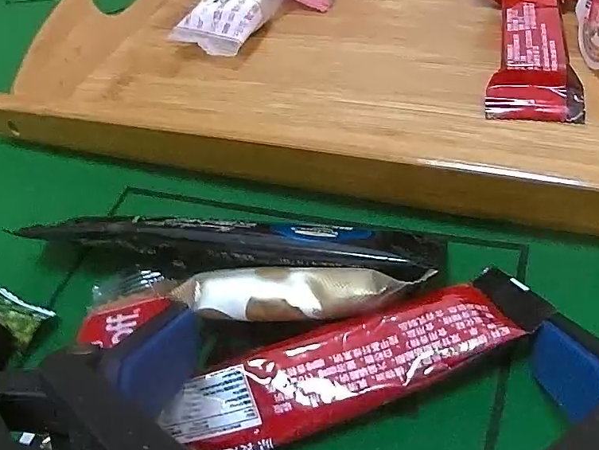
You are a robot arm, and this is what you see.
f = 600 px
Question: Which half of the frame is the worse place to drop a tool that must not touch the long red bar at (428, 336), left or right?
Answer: Right

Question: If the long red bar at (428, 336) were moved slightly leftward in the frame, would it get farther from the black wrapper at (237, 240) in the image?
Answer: No

